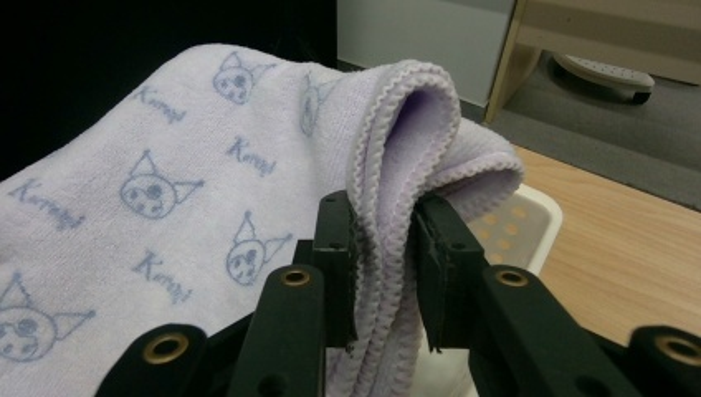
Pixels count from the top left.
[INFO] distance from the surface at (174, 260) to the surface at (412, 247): 78 mm.
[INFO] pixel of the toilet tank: No toilet tank in view.
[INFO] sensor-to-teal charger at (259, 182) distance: Not in the image.
